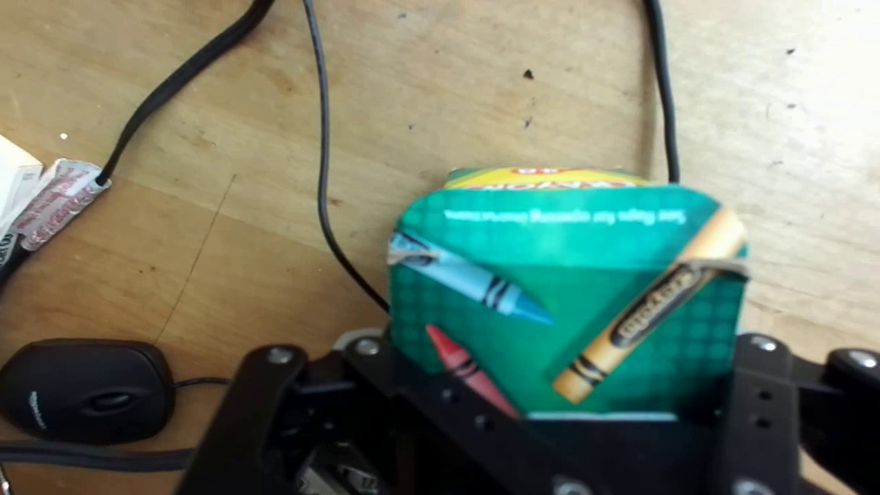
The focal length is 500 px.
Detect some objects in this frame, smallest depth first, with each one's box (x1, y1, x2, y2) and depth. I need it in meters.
1. black cable: [644, 0, 680, 183], 0.204 m
2. black computer mouse: [0, 339, 175, 445], 0.263 m

